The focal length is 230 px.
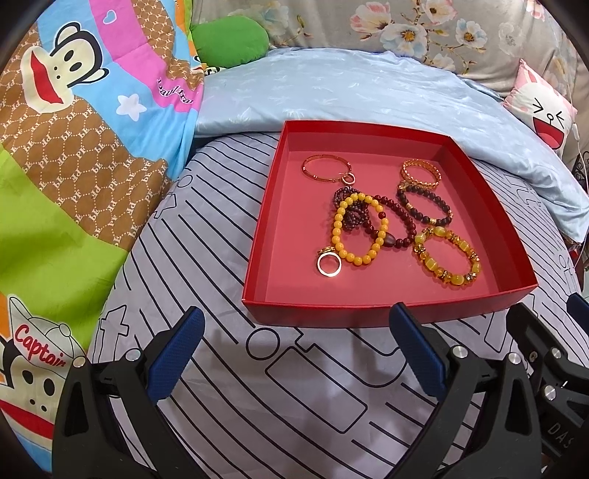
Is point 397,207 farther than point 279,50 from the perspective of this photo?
No

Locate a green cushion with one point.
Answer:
[230,42]

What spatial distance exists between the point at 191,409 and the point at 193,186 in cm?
25.4

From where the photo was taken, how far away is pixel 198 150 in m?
0.352

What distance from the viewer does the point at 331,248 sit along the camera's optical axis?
0.618 feet

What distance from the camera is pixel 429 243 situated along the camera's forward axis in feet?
0.646

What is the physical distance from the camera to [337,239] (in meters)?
0.198

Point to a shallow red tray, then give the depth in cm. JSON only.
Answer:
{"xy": [291, 221], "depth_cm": 22.3}

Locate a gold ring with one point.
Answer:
(328, 264)

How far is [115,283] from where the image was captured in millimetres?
187

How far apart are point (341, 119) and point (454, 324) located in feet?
0.976

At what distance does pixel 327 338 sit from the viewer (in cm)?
15.6

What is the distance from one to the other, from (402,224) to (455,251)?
0.065 m

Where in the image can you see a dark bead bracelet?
(423, 205)

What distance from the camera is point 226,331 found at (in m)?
0.162

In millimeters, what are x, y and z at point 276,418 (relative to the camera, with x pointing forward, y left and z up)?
(121, 13, -124)

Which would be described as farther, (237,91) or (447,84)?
(447,84)

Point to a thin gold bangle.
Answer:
[326,168]

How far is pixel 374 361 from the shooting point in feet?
0.465

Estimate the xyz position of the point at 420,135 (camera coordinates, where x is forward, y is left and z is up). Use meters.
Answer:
(0.256, -0.174, 0.145)

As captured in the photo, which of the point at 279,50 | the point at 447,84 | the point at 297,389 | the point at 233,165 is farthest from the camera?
the point at 279,50

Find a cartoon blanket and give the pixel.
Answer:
[74,147]

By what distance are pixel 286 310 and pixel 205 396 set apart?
0.097 meters
